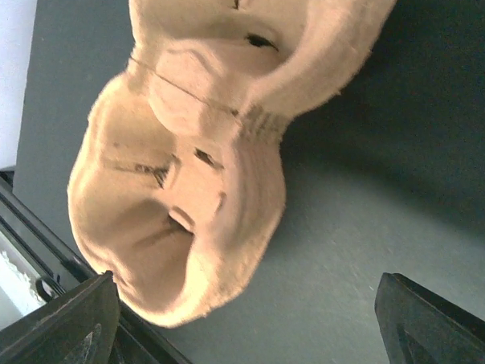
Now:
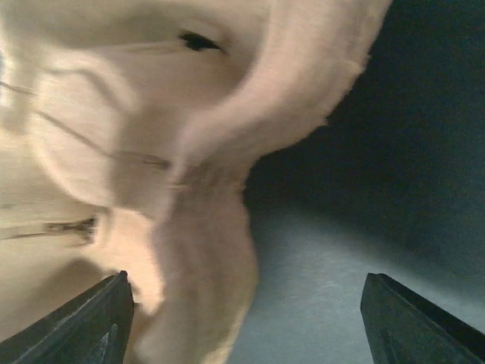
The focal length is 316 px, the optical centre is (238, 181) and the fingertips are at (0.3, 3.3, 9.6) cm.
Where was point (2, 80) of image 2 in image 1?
[133, 57]
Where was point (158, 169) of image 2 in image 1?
[229, 116]
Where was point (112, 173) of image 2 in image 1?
[203, 113]
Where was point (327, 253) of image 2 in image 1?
[337, 204]
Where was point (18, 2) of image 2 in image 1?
[149, 8]
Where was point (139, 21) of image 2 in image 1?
[218, 25]
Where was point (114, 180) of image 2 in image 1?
[203, 117]
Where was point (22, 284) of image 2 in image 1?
[111, 206]
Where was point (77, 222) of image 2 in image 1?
[155, 168]
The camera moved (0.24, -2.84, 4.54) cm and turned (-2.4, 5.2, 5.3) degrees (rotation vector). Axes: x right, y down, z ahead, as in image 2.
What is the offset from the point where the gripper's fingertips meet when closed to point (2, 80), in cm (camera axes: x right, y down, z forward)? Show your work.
Match in image 1: (133, 57)
Lens distortion: small
With the camera's turn undone = (133, 57) rotated by (2.4, -5.2, -5.3) degrees = (85, 49)
Disparity in x = 85 - 2 = 83 px
Pixels from centre = 85 - 238 = -153 px
Depth = (focal length · move right - pixels from centre · move ahead) / disparity = (316 · 0.24 - (-153) · 4.54) / 83 = (75.84 - (-694.62)) / 83 = 770.46 / 83 = 9.3 cm
Right of the camera ≈ -7.1 cm
Down from the camera ≈ -3.0 cm
From the fingertips = (right, down, depth) - fingertips = (-7.1, -3.0, 9.3) - (0.3, 3.3, 9.6) = (-7.4, -6.3, -0.3) cm
Would the fingertips close on that exact spot? no
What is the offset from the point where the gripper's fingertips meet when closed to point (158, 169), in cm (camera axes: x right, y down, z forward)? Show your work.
Match in image 1: (229, 116)
Lens distortion: small
With the camera's turn undone = (229, 116) rotated by (2.4, -5.2, -5.3) degrees = (193, 104)
Disparity in y = 104 - 169 = -65 px
Pixels from centre = 104 - 181 = -77 px
Depth = (focal length · move down - pixels from centre · move ahead) / disparity = (316 · (-2.84) - (-77) · 4.54) / (-65) = (-897.44 - (-349.58)) / (-65) = -547.86 / (-65) = 8.4 cm
Right of the camera = (x - centre x) · depth / focal length = (158 - 238) · 8.4 / 316 = -2.1 cm
Down from the camera = (y - centre y) · depth / focal length = (169 - 181) · 8.4 / 316 = -0.3 cm
From the fingertips = (right, down, depth) - fingertips = (-2.1, -0.3, 8.4) - (0.3, 3.3, 9.6) = (-2.4, -3.6, -1.2) cm
Would the fingertips close on that exact spot? no
